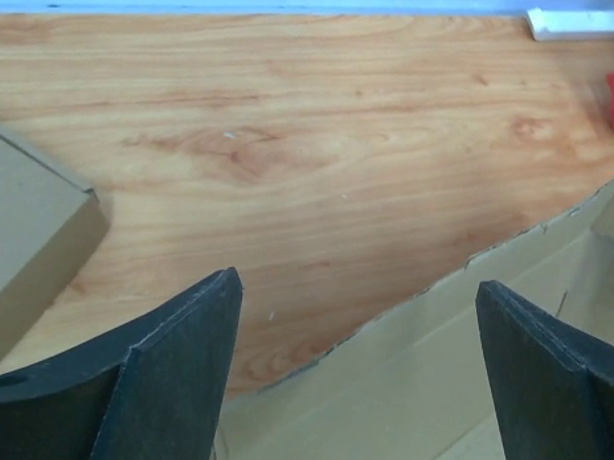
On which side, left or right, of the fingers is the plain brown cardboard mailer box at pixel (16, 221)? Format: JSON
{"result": "left"}
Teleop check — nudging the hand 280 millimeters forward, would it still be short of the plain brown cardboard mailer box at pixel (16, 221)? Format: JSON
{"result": false}
